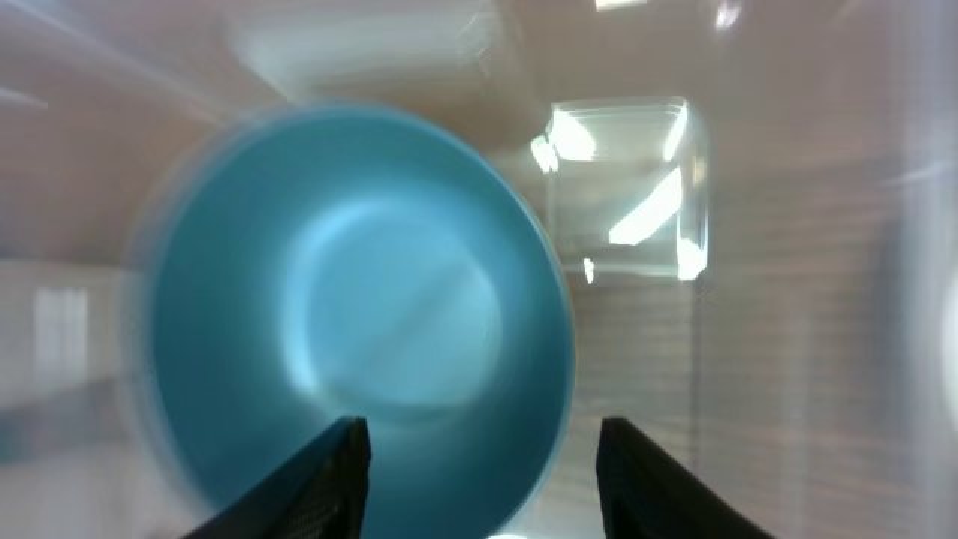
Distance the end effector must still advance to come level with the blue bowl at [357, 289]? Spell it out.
Twelve centimetres
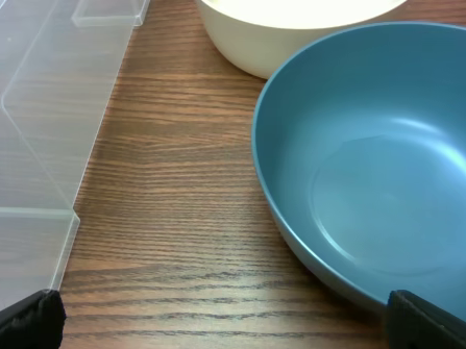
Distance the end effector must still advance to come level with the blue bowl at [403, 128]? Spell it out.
Fifteen centimetres
